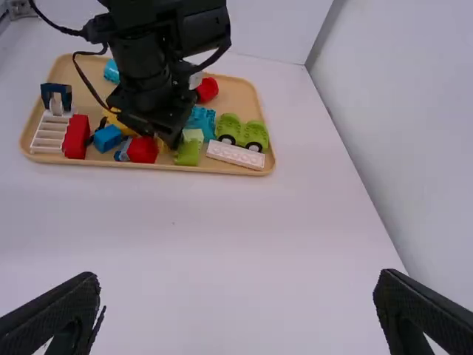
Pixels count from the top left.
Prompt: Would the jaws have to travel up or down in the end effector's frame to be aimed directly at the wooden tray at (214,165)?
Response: down

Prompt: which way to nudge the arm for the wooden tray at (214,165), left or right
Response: left

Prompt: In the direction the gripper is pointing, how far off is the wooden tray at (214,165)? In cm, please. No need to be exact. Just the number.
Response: 36

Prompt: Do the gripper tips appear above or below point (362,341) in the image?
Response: above

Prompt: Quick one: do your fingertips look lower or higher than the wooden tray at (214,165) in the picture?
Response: lower

